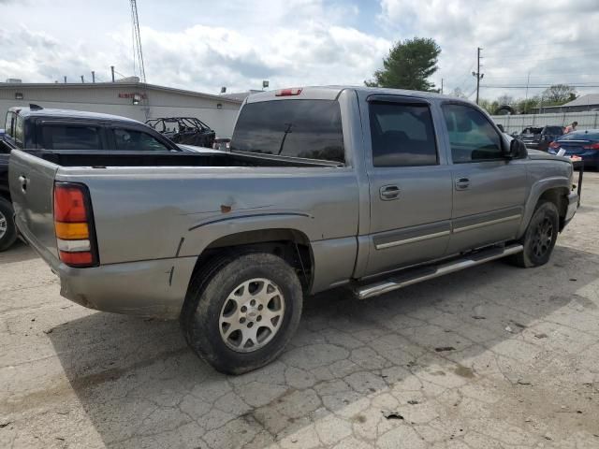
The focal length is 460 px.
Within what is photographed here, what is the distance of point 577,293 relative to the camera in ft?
15.1

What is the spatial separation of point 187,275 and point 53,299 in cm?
235

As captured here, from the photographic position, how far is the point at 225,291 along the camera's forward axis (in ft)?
9.19

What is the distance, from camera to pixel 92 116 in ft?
21.1

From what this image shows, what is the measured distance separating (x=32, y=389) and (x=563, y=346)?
374cm

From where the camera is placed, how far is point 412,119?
386 centimetres

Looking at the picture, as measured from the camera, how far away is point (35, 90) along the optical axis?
2183cm

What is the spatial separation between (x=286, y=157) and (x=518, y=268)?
3.25m

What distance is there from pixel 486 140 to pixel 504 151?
0.27 m

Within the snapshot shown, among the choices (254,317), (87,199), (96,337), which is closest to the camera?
(87,199)

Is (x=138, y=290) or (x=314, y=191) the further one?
(x=314, y=191)

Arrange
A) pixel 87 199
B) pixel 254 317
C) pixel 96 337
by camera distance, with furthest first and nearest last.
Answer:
pixel 96 337 → pixel 254 317 → pixel 87 199

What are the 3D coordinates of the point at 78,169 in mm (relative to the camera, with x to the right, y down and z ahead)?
(-1150, -284, 2367)

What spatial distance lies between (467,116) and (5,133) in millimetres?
6828

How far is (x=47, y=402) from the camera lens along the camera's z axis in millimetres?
2717

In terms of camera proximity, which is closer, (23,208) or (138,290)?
(138,290)

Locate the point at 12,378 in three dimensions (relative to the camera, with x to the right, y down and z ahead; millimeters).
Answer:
(-1866, 1001, 2963)

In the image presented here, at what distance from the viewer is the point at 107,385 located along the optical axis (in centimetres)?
290

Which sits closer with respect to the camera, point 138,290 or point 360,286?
point 138,290

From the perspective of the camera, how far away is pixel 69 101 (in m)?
22.8

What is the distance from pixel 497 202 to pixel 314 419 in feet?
9.69

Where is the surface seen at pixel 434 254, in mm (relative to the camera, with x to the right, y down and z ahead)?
(1199, 270, 4039)

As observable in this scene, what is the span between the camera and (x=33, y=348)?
336cm
